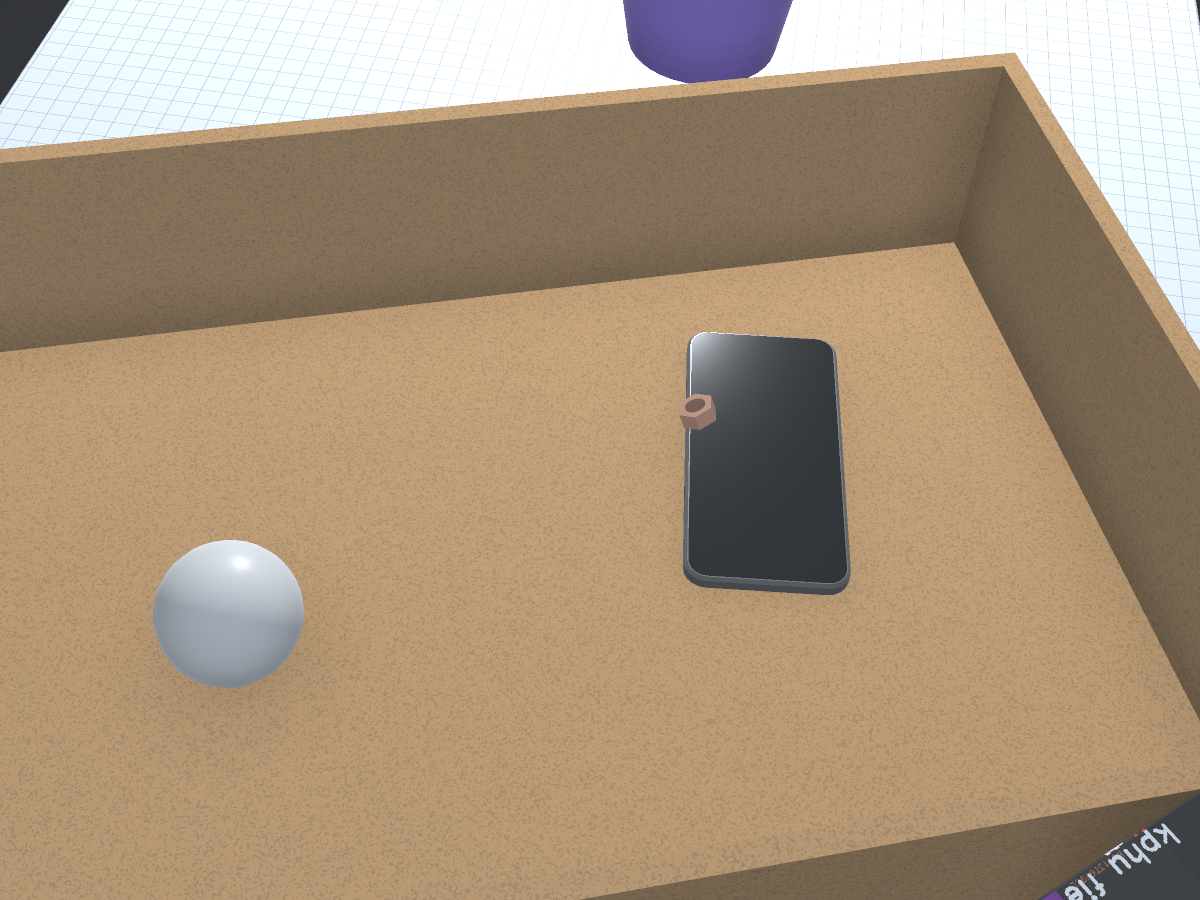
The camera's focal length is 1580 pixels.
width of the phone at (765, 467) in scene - 7.6 centimeters
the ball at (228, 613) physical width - 6.0 centimeters
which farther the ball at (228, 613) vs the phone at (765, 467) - The phone
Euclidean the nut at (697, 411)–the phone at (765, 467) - 4.2 centimeters
